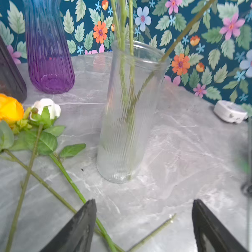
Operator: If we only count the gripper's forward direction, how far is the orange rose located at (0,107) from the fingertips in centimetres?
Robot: 17.7
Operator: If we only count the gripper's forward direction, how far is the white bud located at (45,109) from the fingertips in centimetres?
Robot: 20.3
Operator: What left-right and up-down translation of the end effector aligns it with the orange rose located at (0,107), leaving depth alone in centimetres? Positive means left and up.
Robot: 25.1, 0.6
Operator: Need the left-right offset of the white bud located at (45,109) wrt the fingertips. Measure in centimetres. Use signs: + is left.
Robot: 19.2
